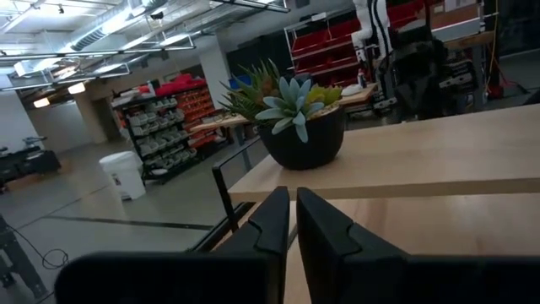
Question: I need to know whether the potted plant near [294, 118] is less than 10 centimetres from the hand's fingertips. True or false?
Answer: false

